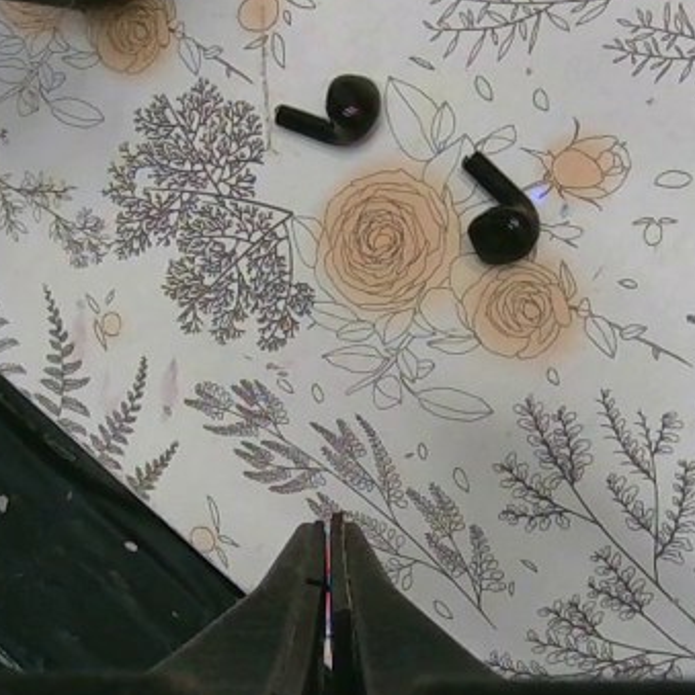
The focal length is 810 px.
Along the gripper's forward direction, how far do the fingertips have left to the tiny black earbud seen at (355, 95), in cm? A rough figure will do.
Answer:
13 centimetres
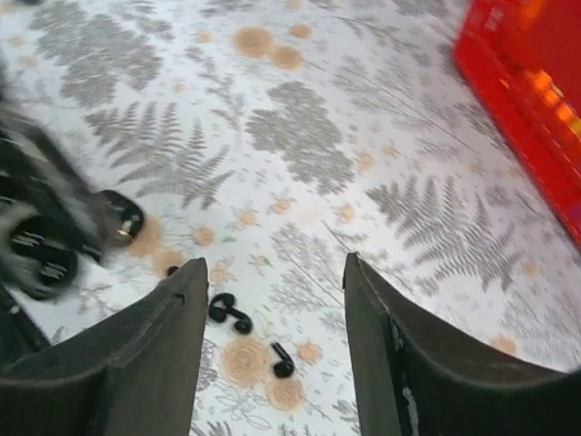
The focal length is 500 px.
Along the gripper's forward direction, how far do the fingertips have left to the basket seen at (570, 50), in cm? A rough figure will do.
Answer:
25 centimetres
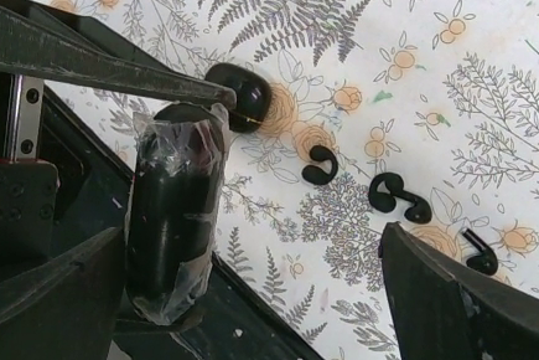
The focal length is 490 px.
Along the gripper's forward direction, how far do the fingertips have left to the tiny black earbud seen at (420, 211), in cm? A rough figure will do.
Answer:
10 centimetres
